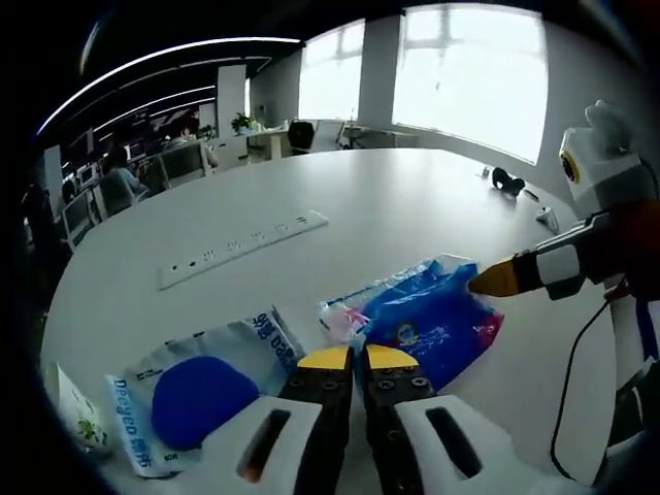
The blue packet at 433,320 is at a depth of 0.146 m.
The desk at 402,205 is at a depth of 0.451 m.
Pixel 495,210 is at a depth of 0.501 m.
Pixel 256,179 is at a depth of 0.578 m.
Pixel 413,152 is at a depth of 1.170 m.
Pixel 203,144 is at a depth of 1.319 m.
